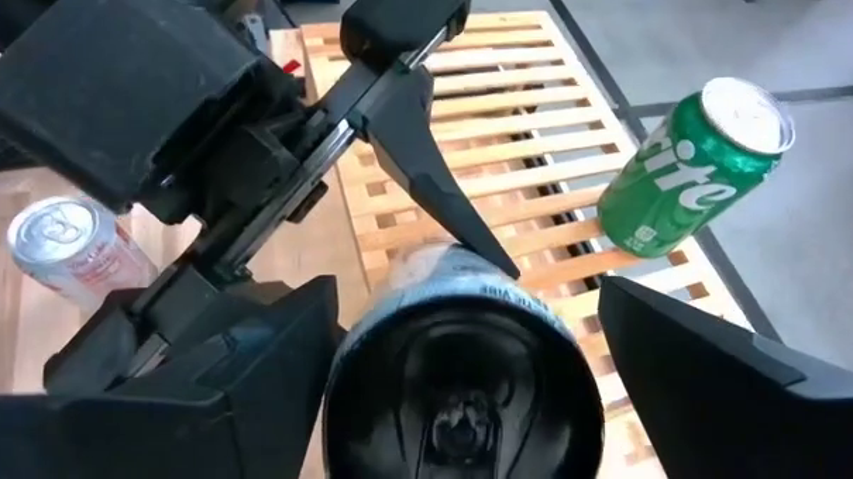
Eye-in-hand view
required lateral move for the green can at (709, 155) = Right.
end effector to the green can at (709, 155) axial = 15.0 cm.
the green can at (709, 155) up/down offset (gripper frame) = Up by 0.2 cm.
